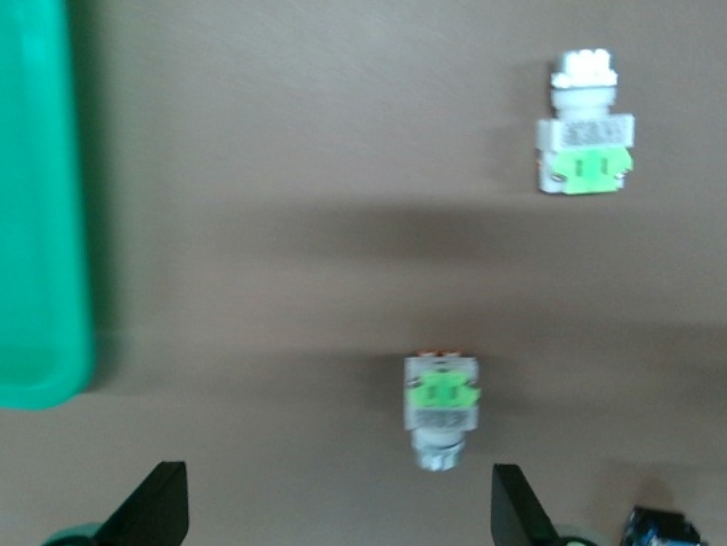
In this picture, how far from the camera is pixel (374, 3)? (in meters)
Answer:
about 0.245 meters
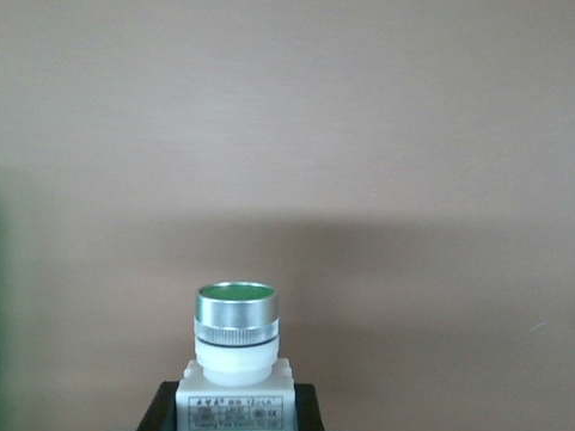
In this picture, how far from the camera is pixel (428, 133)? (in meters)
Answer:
about 0.254 meters
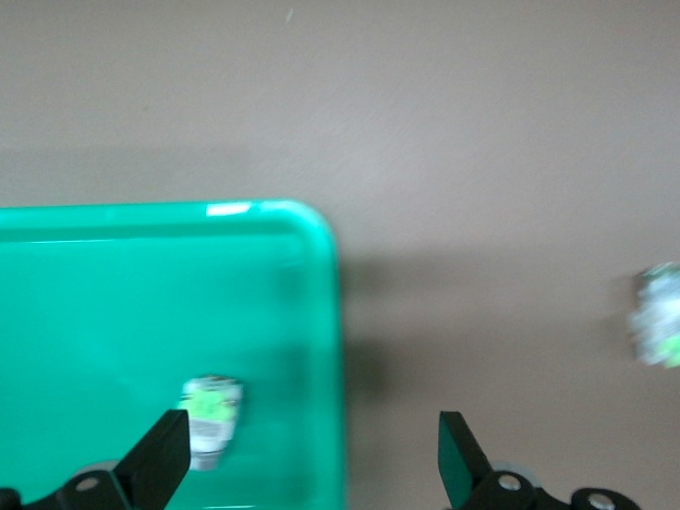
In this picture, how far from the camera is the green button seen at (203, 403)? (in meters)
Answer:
about 0.292 meters
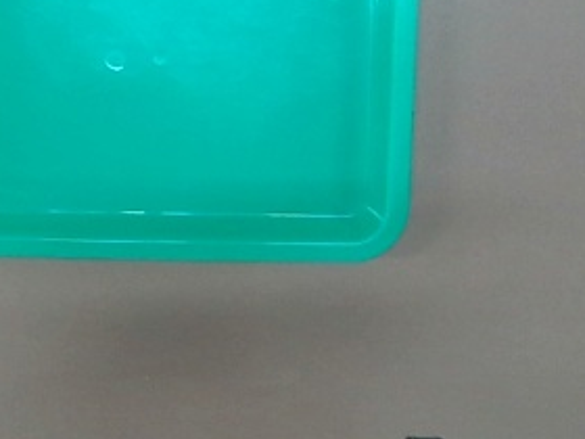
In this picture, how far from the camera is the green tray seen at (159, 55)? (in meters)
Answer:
about 0.531 meters
